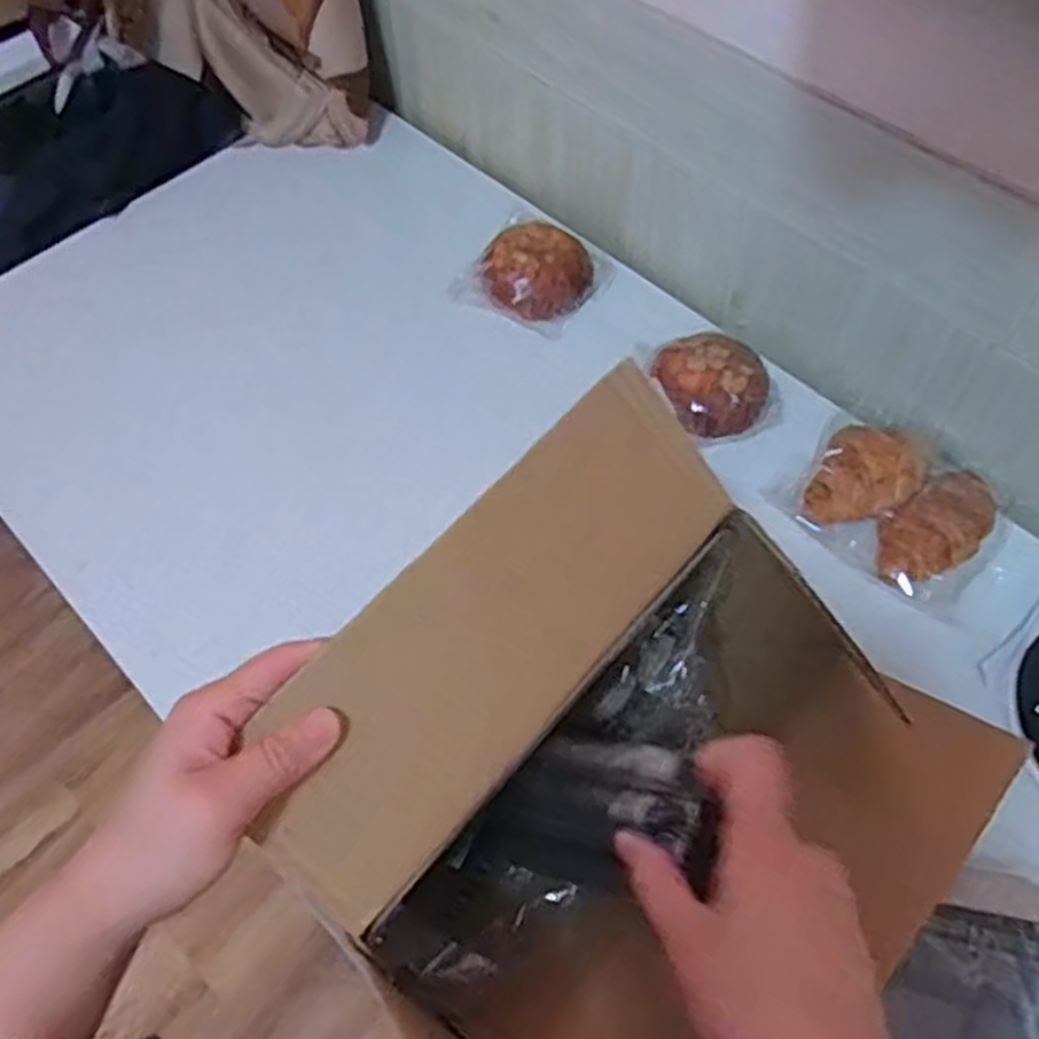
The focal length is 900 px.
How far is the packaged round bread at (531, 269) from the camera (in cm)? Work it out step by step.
Endpoints: (570, 233), (503, 316)
Physical size: about 10.6 cm
Size in the image = sqrt((570 - 503)^2 + (316 - 233)^2) = 107 px
Distance from the camera = focal length * physical size / size in the image = 900 * 10.6 / 107 = 89.2 cm
